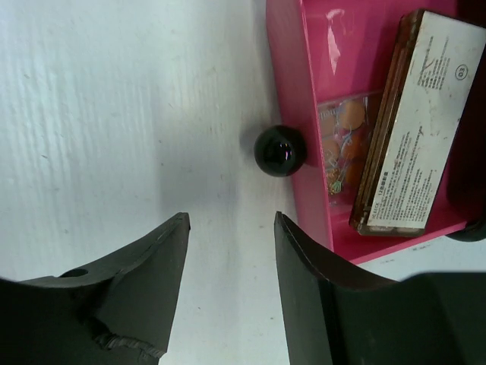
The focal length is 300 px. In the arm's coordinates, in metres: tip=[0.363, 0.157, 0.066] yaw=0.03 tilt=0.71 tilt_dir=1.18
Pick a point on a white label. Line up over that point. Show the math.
White label: at (414, 122)
Where the gripper would land: (208, 194)
Offset right in the image ~ 0.111 m
Offset up in the image ~ 0.049 m
Image right, in the arm's axes = (cos(yaw), sin(yaw)) = (cos(0.03), sin(0.03)) = (1.000, 0.030)
Image up, in the arm's axes = (-sin(yaw), cos(yaw)) = (-0.030, 1.000)
Move = offset right * image right + offset up * image up = 0.111 * (1.000, 0.030) + 0.049 * (-0.030, 1.000) = (0.110, 0.052) m
Target = tip + move = (0.363, 0.157) + (0.110, 0.052) = (0.473, 0.209) m
Length of the move = sqrt(0.110**2 + 0.052**2) = 0.122 m
Lined up before the move (within 0.02 m)? 0.122 >= 0.02, so no
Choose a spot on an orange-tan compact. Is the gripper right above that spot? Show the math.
Orange-tan compact: at (345, 144)
Where the gripper would land: (208, 194)
Offset right in the image ~ 0.090 m
Offset up in the image ~ 0.032 m
Image right, in the arm's axes = (cos(yaw), sin(yaw)) = (cos(0.03), sin(0.03)) = (1.000, 0.030)
Image up, in the arm's axes = (-sin(yaw), cos(yaw)) = (-0.030, 1.000)
Move = offset right * image right + offset up * image up = 0.090 * (1.000, 0.030) + 0.032 * (-0.030, 1.000) = (0.089, 0.035) m
Target = tip + move = (0.363, 0.157) + (0.089, 0.035) = (0.452, 0.192) m
Length of the move = sqrt(0.089**2 + 0.035**2) = 0.096 m
Lined up (within 0.02 m)? 0.096 >= 0.02, so no
